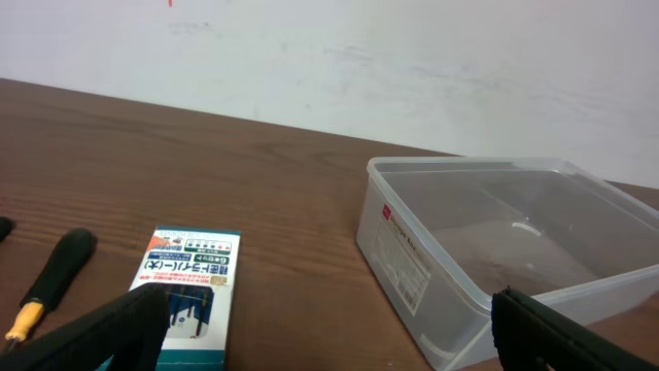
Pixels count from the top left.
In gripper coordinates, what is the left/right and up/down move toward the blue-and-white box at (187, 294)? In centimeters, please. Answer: 10.9 cm to the left; 11.3 cm down
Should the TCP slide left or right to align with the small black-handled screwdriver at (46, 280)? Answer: left
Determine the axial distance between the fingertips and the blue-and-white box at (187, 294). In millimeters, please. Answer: 120 mm
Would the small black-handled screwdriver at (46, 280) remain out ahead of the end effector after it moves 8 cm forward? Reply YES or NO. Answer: YES
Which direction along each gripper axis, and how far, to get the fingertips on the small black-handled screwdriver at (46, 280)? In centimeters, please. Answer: 21.4 cm to the left; 10.2 cm down; 12.1 cm forward
